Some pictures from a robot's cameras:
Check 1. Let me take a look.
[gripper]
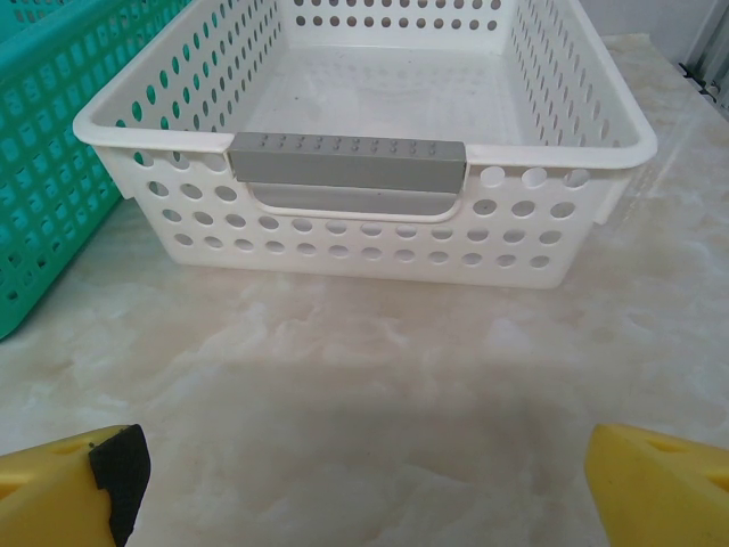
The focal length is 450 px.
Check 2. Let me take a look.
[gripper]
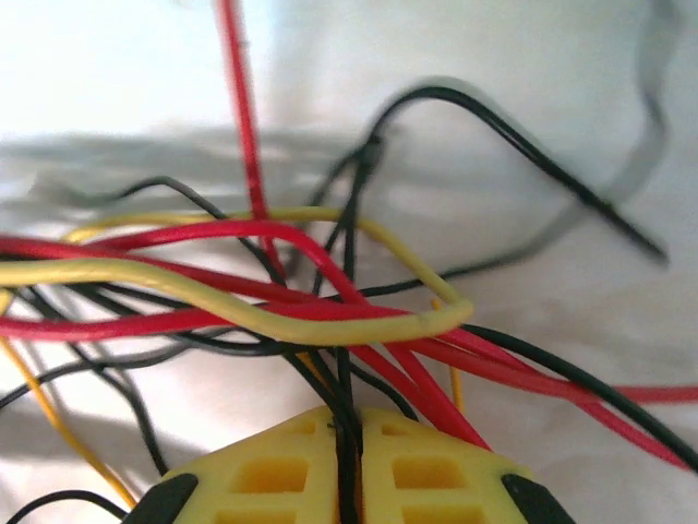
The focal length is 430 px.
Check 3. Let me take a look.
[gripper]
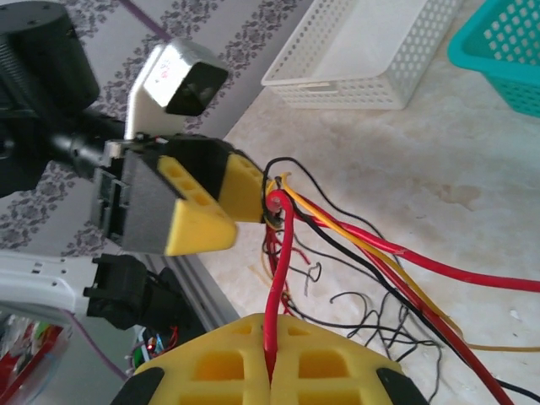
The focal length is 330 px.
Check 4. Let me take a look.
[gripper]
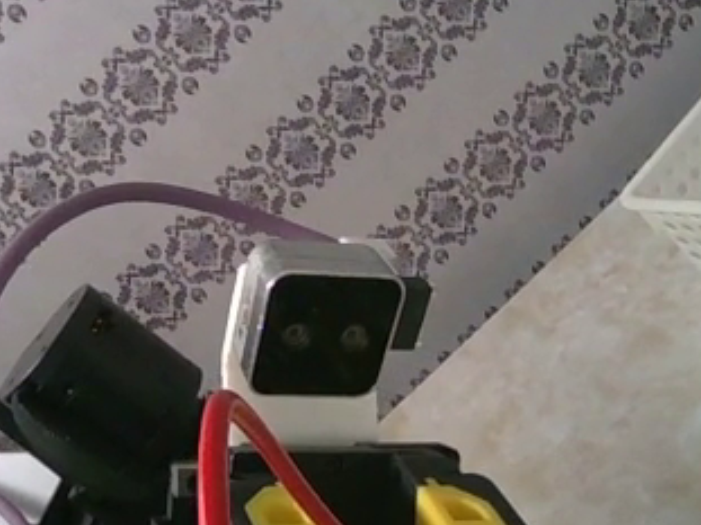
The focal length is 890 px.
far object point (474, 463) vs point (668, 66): Point (668, 66).
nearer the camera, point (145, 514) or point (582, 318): Point (145, 514).
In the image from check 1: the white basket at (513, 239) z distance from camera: 0.186 metres.
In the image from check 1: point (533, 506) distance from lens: 0.152 metres.
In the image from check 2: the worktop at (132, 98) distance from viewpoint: 0.101 metres.
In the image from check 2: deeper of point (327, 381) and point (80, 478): Point (80, 478).
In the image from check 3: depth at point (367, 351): 0.069 metres.
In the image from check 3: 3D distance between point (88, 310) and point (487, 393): 0.437 metres.
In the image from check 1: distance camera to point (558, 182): 0.156 metres.
